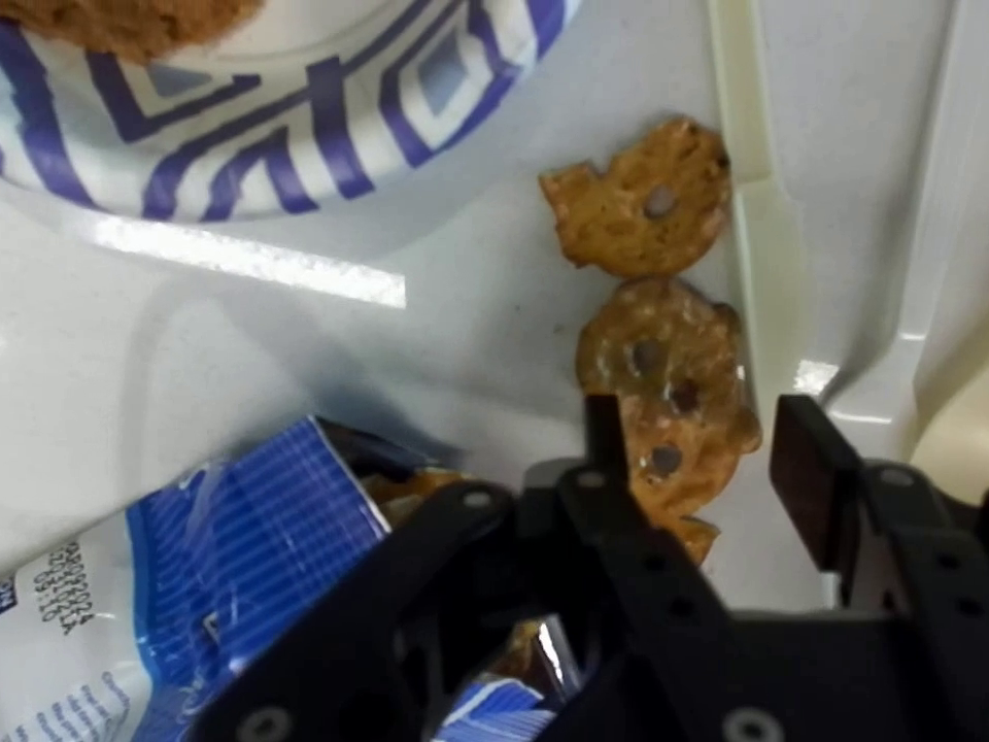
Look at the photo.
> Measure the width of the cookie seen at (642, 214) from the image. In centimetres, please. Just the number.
4
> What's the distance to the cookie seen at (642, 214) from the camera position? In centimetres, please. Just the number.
17
